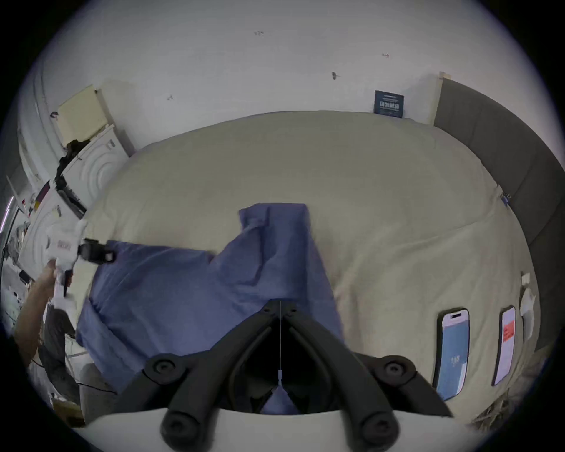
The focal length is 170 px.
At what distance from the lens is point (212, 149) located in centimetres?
53.3

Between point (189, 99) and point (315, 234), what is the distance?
1109 mm

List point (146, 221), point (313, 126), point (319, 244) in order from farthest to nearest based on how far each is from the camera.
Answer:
point (313, 126) → point (146, 221) → point (319, 244)

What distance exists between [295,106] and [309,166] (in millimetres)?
633

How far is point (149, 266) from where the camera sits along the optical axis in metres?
0.258

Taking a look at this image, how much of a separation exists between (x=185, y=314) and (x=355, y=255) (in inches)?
10.83

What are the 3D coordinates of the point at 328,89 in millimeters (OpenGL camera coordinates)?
(235, 700, -649)

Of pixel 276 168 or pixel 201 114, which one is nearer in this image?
pixel 276 168

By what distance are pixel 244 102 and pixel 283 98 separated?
0.221 meters

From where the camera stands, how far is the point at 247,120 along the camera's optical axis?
2.424ft

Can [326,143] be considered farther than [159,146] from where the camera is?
No

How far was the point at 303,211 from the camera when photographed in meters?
0.284

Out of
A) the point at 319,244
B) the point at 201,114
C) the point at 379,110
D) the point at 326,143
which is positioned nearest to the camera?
the point at 319,244

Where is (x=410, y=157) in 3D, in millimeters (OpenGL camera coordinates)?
(364, 196, -359)

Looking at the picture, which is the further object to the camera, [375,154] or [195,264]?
[375,154]

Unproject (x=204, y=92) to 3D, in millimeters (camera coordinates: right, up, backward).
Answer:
(-456, 777, -699)

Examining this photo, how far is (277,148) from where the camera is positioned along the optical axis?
1.492 ft

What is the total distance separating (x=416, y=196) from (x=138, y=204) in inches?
29.68

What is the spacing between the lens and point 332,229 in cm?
26.1

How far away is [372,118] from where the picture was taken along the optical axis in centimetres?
59.8

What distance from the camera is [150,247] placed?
28.7cm

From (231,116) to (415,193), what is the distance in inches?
38.88

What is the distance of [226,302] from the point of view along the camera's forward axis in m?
0.215
